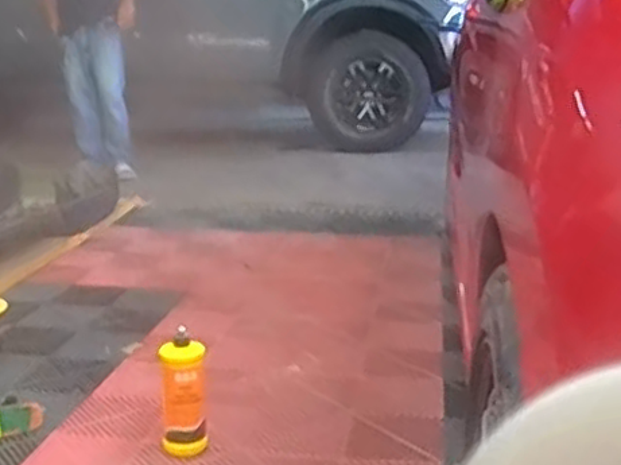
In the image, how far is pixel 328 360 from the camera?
6.616 feet

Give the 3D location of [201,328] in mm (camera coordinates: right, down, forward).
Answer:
(-301, 264, 2269)

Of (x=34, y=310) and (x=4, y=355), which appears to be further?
(x=34, y=310)

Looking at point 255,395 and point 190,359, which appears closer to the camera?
point 190,359

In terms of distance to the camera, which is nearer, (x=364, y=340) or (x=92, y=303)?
(x=364, y=340)

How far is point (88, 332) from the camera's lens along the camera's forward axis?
2226mm

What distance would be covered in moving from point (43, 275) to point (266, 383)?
3.768ft

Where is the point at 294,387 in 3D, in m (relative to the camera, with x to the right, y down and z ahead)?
(-0.037, 0.353, 1.880)

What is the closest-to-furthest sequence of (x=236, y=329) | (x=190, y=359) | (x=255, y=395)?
(x=190, y=359) → (x=255, y=395) → (x=236, y=329)

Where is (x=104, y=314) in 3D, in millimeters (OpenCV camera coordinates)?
(-593, 236, 2368)

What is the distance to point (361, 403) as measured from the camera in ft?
5.729

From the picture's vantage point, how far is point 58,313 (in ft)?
7.747

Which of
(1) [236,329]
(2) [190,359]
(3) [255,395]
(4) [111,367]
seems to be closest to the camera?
(2) [190,359]

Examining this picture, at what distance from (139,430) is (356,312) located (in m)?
0.799

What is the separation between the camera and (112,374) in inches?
78.99

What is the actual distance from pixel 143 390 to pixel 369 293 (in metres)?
0.823

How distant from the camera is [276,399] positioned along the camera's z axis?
1.830m

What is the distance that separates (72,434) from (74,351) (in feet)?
1.551

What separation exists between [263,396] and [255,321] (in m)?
0.490

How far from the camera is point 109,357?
2099 millimetres

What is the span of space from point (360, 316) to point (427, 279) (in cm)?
36.6

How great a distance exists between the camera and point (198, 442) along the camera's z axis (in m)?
1.598

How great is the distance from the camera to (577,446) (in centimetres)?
33.5
